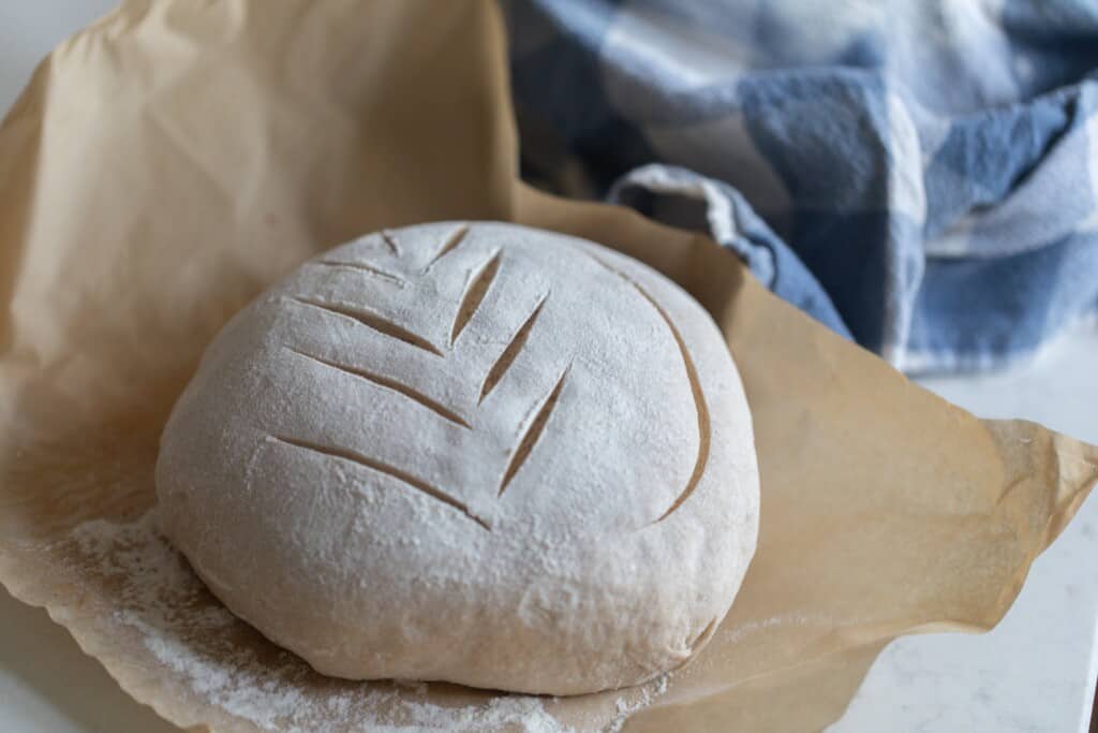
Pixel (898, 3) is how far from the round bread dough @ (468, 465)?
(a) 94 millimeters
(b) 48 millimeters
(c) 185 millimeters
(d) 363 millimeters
d
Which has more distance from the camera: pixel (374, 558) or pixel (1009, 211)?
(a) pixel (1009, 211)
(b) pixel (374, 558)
a
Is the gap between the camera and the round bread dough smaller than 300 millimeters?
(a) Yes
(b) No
b
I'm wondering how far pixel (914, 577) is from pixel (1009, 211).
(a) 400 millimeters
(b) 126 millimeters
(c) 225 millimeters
c
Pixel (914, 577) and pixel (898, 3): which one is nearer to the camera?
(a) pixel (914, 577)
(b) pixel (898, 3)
a
